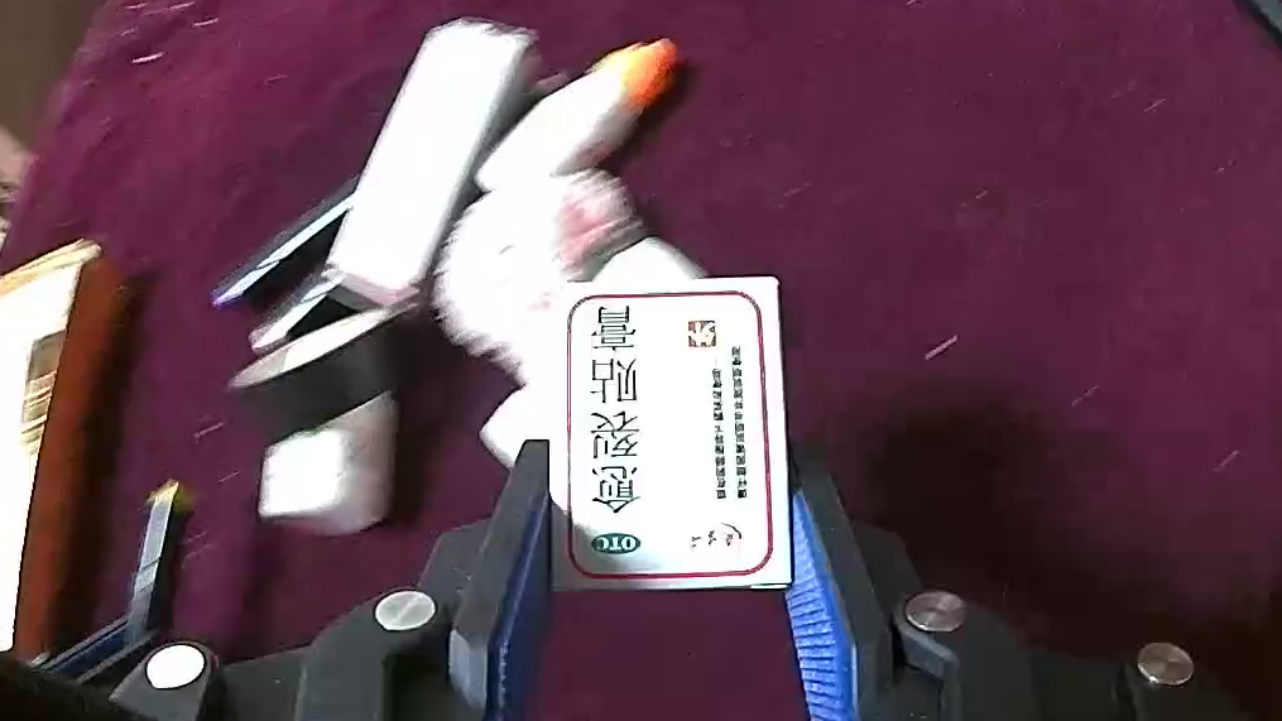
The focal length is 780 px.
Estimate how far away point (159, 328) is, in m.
0.314
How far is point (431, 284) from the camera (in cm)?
24.0
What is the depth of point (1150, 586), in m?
0.146
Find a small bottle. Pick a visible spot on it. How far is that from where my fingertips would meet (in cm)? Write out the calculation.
Where the fingertips would meet: pixel (672, 486), depth ~ 12.9 cm
Small bottle: pixel (574, 126), depth ~ 24.1 cm
Forward = object depth - fingertip depth = 24.1 - 12.9 = 11.2 cm
Right of the fingertips ~ -3.0 cm
Down from the fingertips ~ -8.2 cm
Total distance = sqrt(forward**2 + right**2 + down**2) = sqrt(11.2**2 + (-3.0)**2 + (-8.2)**2) = 14.2 cm
